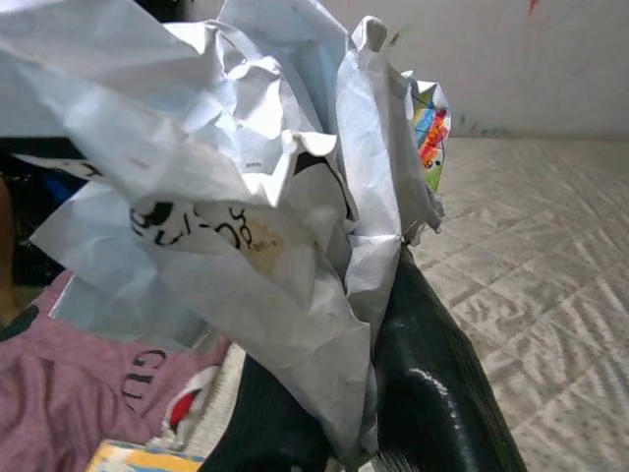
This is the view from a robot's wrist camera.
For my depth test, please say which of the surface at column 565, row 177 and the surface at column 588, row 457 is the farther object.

surface at column 565, row 177

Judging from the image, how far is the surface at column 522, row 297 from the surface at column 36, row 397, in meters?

0.684

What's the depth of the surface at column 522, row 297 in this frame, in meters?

0.646

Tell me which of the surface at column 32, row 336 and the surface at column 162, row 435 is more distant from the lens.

surface at column 32, row 336

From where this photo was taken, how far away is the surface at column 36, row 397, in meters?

0.456

